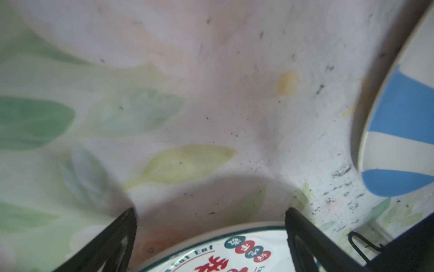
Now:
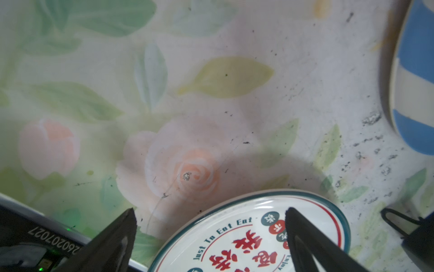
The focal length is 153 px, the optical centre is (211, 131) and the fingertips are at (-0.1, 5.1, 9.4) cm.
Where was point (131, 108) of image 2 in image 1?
[68, 210]
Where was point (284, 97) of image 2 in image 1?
[249, 170]
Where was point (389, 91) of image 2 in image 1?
[359, 148]
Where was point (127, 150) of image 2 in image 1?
[74, 244]
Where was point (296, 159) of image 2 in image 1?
[265, 215]
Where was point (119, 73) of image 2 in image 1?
[43, 183]
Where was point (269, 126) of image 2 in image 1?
[235, 196]
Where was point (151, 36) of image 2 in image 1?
[76, 142]
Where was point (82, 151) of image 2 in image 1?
[19, 256]
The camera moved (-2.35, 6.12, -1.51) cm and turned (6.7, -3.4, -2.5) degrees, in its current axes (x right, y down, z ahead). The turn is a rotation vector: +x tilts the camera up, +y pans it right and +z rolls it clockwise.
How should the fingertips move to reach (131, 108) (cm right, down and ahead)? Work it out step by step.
In image 1: (68, 210)
Lens distortion: small
Without the rotation = (68, 210) rotated by (-6.7, 3.4, 2.5) degrees = (72, 223)
Shift in y = 223 - 108 = 115 px
Pixels from centre = 223 - 131 = 92 px
Depth = (focal length * move down - pixels from centre * move ahead) / shift = (153 * 6.12 - 92 * (-1.51)) / 115 = (936.36 - (-138.92)) / 115 = 1075.28 / 115 = 9.4 cm
Right of the camera = (x - centre x) * depth / focal length = (131 - 211) * 9.4 / 153 = -4.9 cm
Down from the camera = (y - centre y) * depth / focal length = (108 - 131) * 9.4 / 153 = -1.4 cm
From the fingertips = (right, down, depth) - fingertips = (-4.9, -1.4, 9.4) - (-0.1, 5.1, 9.4) = (-4.8, -6.5, 0.0) cm
Between the fingers? no
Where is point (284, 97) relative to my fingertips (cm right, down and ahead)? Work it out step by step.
In image 1: (249, 170)
Lens distortion: small
Without the rotation = (249, 170) rotated by (-6.7, 3.4, 2.5) degrees = (258, 193)
Shift in y = 193 - 97 = 96 px
Pixels from centre = 193 - 131 = 62 px
Depth = (focal length * move down - pixels from centre * move ahead) / shift = (153 * 6.12 - 62 * (-1.51)) / 96 = (936.36 - (-93.62)) / 96 = 1029.98 / 96 = 10.7 cm
Right of the camera ≈ 5.1 cm
Down from the camera ≈ -2.2 cm
From the fingertips = (right, down, depth) - fingertips = (5.1, -2.2, 10.7) - (-0.1, 5.1, 9.4) = (5.2, -7.3, 1.3) cm
Between the fingers? no
